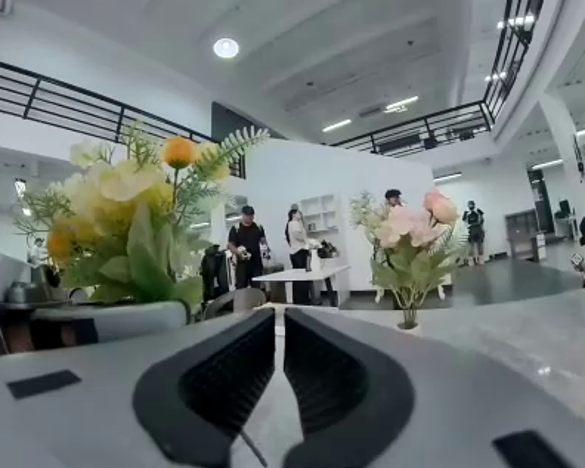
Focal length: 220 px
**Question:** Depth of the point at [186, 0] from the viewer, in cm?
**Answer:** 257.9cm

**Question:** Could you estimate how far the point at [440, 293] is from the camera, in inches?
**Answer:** 107.2in

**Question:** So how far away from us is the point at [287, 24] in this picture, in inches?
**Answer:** 140.5in

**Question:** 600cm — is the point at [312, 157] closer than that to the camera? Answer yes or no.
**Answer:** Yes

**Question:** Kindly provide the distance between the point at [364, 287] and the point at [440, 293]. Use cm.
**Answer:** 113.4cm

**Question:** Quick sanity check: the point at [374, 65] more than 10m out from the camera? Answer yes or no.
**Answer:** No

